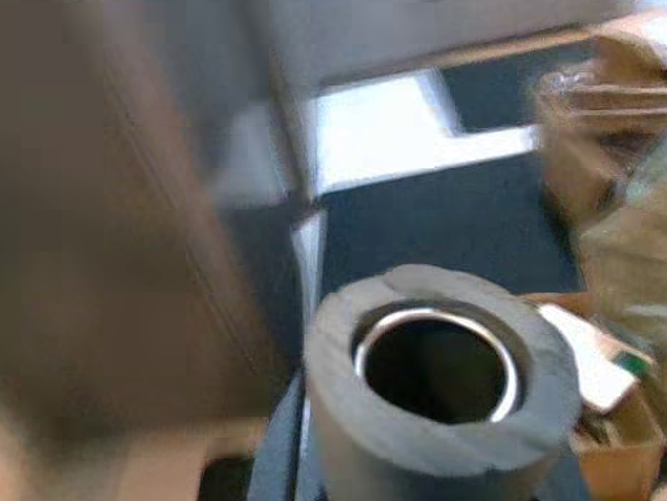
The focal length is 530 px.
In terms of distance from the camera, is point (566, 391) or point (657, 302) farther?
point (657, 302)

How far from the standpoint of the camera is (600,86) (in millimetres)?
1075

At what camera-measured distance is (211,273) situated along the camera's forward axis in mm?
828

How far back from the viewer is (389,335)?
62mm

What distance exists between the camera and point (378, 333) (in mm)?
62

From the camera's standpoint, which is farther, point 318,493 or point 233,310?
point 233,310

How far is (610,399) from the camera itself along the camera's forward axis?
733mm

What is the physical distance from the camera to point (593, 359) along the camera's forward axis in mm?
790

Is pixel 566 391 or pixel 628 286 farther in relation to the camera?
pixel 628 286

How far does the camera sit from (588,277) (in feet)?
2.688

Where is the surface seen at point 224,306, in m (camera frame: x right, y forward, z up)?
(-0.177, 0.863, -0.091)

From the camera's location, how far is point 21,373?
0.954 m

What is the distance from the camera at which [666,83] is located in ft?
3.261

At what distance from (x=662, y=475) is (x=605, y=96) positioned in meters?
0.727

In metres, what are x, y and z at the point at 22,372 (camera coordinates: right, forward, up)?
(-0.556, 0.951, -0.218)

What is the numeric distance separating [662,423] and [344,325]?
937 millimetres

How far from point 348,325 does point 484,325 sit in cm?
1.6

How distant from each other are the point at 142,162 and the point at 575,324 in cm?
71.3

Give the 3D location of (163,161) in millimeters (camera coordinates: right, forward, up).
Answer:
(-228, 719, 120)

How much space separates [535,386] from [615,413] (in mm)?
869
